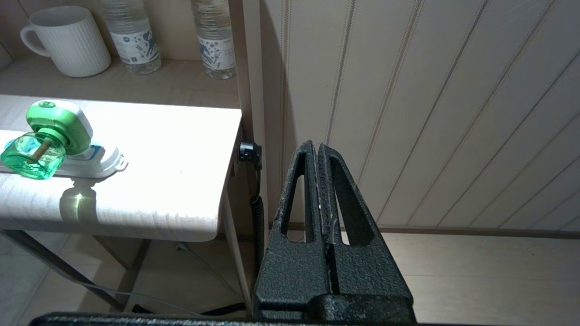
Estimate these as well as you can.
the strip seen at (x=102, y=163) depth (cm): 40
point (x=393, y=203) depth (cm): 112
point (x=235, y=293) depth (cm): 111
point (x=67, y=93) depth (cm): 57
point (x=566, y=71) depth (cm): 68
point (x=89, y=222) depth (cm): 39
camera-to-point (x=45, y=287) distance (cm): 108
